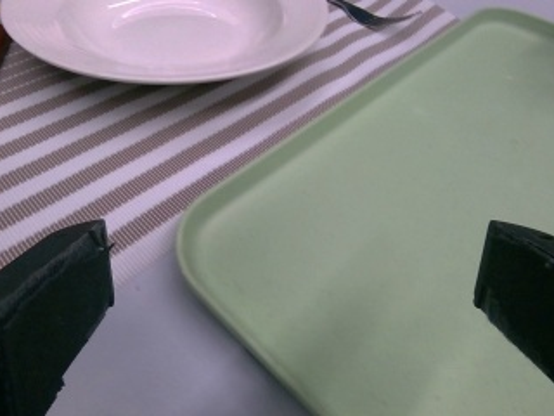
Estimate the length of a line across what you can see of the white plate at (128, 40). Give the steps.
Physical size ≈ 17.0 cm
Edge pixels: (18, 41), (314, 41)
Size in pixels = 314 - 18 = 296 px
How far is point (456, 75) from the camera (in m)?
0.278
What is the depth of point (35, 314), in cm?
6.1
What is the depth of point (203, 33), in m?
0.281
